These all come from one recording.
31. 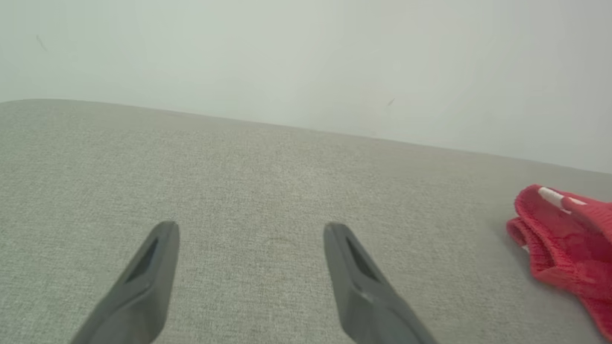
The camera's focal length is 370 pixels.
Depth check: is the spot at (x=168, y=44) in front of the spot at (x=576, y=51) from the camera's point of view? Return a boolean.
true
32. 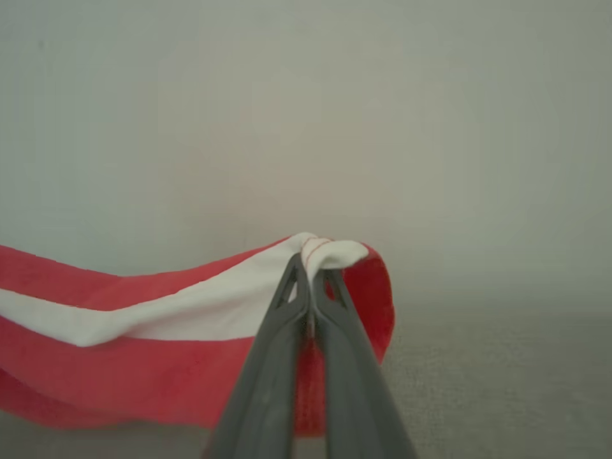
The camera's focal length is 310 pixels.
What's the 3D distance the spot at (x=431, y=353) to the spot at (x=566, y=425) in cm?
7.8 cm
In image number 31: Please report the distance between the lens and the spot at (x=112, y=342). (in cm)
6.1 cm
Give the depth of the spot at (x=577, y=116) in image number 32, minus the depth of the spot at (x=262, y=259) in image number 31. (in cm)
6.1 cm
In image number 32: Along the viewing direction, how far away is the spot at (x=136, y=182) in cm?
42.8 cm
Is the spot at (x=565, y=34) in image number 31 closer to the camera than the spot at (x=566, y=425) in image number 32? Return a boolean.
false
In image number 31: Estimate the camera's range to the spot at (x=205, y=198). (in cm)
27.2 cm
